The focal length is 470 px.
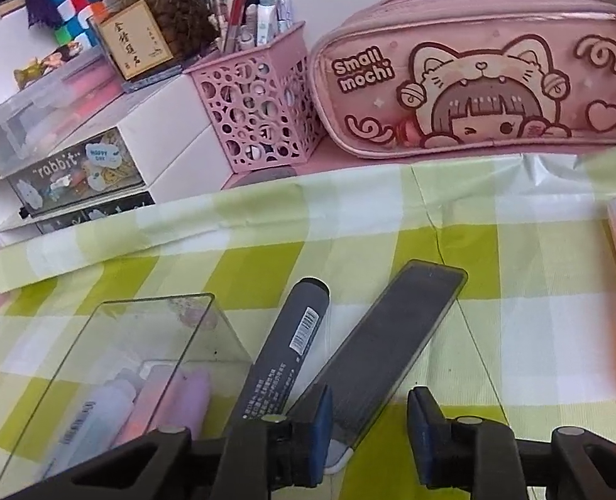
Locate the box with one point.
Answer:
[143,330]

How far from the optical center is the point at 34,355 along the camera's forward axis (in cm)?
27.5

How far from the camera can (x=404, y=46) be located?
0.826 ft

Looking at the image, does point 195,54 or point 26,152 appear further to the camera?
point 195,54

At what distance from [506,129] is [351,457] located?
21.4 cm

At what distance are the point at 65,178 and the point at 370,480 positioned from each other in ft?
0.938

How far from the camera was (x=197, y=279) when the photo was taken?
27.4cm

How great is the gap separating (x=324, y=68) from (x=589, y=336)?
21.7 centimetres

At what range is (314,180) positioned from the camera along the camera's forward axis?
0.855 feet

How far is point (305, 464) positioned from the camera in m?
0.093

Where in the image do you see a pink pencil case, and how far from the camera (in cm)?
[483,72], 24.6 cm

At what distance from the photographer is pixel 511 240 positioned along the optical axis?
211 millimetres

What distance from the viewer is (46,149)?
29.7 centimetres

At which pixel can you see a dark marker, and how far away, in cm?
(287, 348), 18.3 cm

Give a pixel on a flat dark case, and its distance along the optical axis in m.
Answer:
(394,330), 0.186 m

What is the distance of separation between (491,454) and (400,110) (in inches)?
9.49

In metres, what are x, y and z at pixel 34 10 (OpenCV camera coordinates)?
(-0.237, -0.204, 0.310)

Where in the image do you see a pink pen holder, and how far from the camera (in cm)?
(256, 110), 33.5 cm

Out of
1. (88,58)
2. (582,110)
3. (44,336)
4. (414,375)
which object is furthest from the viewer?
(88,58)

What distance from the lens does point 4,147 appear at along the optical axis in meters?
0.289

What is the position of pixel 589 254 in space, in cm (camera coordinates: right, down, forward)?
(12.8, 0.0, 18.6)

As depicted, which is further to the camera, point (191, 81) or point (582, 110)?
point (191, 81)
